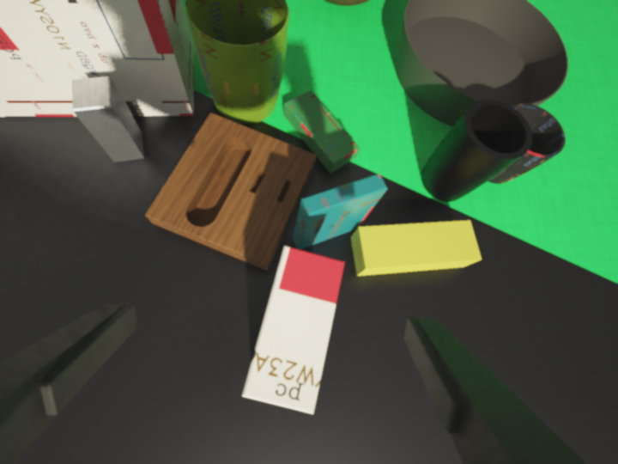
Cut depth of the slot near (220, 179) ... 1.5 cm
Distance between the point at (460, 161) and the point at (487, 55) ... 18.1 cm
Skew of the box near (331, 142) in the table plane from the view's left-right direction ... 54 deg
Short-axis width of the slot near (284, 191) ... 0.4 cm
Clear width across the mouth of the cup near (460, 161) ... 3.7 cm
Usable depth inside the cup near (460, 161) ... 6.4 cm
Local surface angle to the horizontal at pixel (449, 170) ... 88 deg
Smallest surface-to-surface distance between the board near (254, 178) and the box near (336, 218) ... 0.7 cm
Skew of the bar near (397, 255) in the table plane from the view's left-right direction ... 6 deg
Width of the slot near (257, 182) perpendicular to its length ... 0.5 cm
